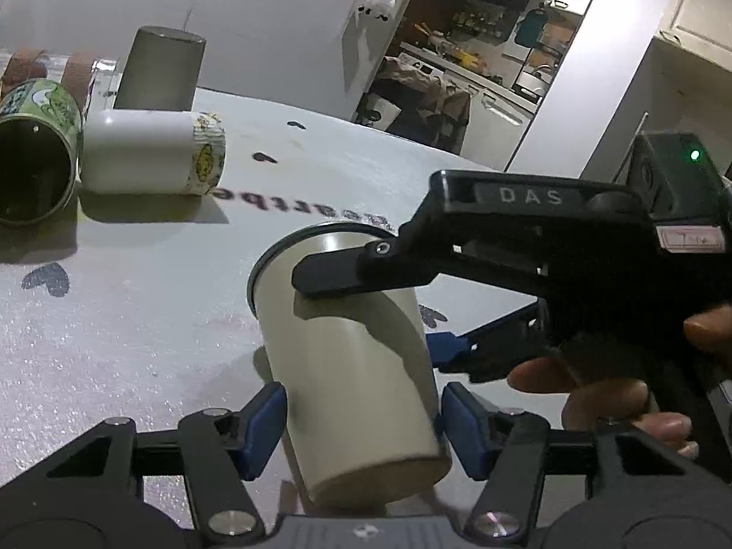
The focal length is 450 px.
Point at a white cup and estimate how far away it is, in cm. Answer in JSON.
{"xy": [148, 153], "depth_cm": 27.8}
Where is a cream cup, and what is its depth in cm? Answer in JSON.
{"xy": [359, 361], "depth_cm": 14.7}
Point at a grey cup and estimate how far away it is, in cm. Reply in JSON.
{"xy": [162, 68], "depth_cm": 30.5}
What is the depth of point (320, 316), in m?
0.157
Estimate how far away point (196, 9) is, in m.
0.995
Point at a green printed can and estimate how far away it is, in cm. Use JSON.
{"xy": [28, 156], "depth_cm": 23.0}
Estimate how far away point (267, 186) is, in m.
0.407
